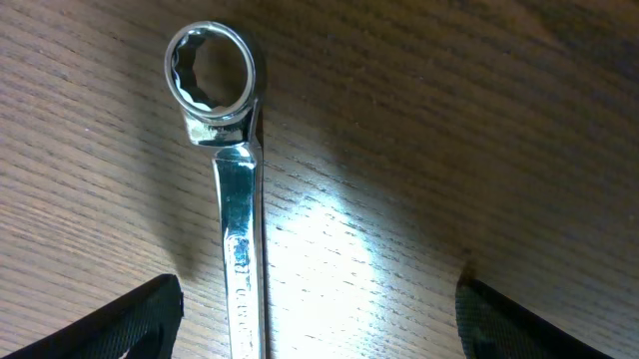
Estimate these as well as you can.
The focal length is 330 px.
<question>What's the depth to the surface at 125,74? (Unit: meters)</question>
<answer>About 0.079 meters</answer>
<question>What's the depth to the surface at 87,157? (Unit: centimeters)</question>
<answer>About 8.9 centimeters</answer>
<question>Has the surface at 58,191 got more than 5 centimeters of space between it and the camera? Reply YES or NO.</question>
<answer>YES</answer>
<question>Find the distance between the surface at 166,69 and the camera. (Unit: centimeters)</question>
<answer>About 7.0 centimeters</answer>
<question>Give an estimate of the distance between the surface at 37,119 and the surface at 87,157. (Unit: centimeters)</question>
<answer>About 1.5 centimeters</answer>
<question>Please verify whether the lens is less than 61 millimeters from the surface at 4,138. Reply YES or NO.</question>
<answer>NO</answer>
